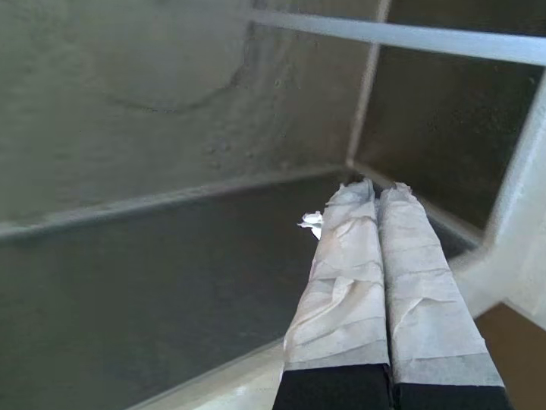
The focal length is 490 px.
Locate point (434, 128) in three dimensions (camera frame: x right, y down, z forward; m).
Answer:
(0.178, -0.084, 0.533)

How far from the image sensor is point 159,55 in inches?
17.67

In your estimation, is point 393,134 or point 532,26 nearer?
point 532,26

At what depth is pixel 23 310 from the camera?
14.08 inches

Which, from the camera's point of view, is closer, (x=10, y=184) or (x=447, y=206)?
(x=10, y=184)

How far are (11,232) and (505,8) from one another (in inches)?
18.89

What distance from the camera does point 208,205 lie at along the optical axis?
52.1cm

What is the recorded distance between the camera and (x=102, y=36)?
413 mm

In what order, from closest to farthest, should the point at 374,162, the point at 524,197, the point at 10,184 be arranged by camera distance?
the point at 10,184
the point at 524,197
the point at 374,162

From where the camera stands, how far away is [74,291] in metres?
0.381

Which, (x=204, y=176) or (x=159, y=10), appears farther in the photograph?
(x=204, y=176)

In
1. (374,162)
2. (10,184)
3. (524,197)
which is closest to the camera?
(10,184)

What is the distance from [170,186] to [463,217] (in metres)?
0.311

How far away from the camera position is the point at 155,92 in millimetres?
459

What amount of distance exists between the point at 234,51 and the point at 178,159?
119mm

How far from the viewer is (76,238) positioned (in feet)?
1.429

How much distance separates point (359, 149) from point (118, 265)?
0.334 metres

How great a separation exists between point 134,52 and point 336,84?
0.249m

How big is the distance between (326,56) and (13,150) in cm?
33.7

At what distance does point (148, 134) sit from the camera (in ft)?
1.544

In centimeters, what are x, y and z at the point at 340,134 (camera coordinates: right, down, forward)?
(8.8, -9.0, 63.4)

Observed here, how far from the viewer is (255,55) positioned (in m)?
0.512

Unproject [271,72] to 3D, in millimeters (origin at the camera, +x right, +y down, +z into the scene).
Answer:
(-1, -140, 532)
